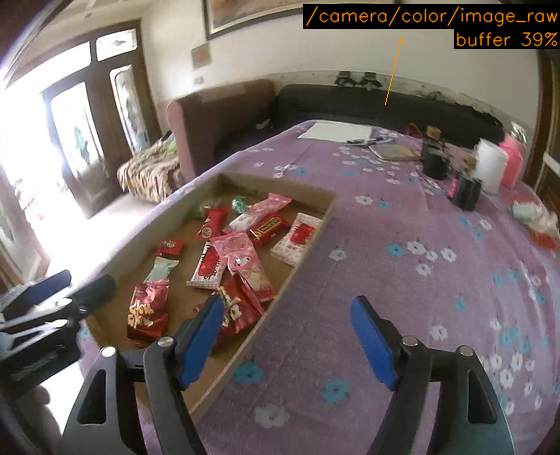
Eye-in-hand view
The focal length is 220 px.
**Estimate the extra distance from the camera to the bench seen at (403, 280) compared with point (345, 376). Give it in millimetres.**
60 millimeters

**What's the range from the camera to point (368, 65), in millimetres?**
1101 millimeters

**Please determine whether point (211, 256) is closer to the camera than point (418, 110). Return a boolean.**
true

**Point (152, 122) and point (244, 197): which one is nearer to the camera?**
point (244, 197)

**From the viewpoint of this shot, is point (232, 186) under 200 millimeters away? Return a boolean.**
false

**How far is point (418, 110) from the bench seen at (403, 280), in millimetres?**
1415 millimeters

